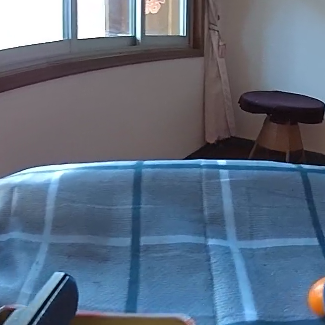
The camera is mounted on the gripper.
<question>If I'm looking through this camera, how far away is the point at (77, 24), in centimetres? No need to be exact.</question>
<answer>129 centimetres or so.</answer>
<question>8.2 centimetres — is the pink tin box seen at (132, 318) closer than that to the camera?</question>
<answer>No.</answer>
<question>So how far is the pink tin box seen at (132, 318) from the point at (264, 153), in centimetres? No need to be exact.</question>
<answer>Around 204 centimetres, point to point.</answer>
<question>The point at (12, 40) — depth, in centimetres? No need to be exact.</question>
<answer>The point at (12, 40) sits about 109 centimetres away.</answer>
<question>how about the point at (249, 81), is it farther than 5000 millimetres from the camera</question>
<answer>No.</answer>
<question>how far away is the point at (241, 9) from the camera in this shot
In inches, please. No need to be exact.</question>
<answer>88 inches from the camera.</answer>
